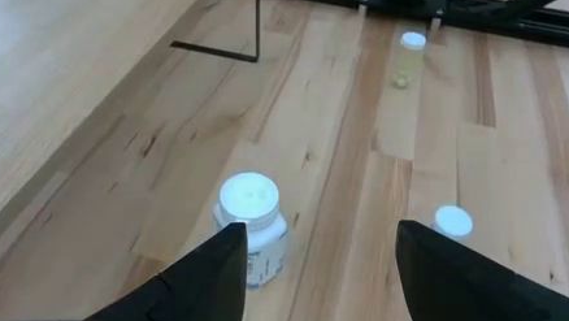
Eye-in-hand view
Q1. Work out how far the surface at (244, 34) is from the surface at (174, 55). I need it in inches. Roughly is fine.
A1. 4

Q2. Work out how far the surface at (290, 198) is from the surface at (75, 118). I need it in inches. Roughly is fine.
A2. 8

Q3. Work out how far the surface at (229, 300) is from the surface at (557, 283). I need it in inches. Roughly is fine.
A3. 14

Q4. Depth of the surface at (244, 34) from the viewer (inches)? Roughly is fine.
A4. 22

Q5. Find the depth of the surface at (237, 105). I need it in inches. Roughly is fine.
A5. 18

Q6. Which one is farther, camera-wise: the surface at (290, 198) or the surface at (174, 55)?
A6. surface at (174, 55)

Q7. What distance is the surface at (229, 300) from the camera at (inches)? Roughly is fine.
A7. 3

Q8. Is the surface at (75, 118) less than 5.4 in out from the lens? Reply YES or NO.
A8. NO

